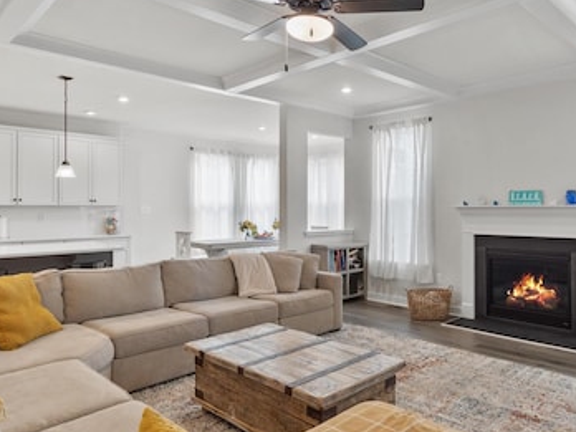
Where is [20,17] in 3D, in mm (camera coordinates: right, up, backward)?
(-1728, 1325, -3280)

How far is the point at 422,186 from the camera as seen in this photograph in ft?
17.9

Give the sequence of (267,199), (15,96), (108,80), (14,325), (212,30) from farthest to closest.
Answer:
1. (267,199)
2. (15,96)
3. (108,80)
4. (212,30)
5. (14,325)

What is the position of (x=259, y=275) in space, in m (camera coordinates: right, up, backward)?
(-0.24, -0.57, -4.50)

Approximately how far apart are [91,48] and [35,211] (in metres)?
3.81

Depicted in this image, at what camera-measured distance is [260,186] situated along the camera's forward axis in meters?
9.45

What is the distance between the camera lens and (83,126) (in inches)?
296

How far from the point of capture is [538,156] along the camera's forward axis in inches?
174

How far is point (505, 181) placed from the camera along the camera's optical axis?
470 centimetres

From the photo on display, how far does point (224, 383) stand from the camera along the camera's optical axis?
2759mm

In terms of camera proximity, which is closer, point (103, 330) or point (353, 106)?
point (103, 330)

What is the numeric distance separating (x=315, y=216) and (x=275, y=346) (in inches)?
236

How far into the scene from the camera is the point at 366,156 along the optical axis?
20.4ft

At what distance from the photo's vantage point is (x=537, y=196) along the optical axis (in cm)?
437

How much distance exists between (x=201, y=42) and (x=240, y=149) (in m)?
5.23

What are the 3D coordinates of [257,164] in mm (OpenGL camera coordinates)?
(-539, 1061, -9382)

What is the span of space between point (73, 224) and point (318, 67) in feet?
16.8

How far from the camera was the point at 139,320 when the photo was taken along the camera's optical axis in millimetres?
3574

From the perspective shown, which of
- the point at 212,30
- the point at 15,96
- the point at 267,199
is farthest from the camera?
the point at 267,199

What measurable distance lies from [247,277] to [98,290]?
1.30 m

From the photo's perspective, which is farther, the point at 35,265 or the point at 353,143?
the point at 353,143

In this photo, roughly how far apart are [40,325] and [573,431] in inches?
130

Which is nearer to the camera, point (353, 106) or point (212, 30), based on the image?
point (212, 30)
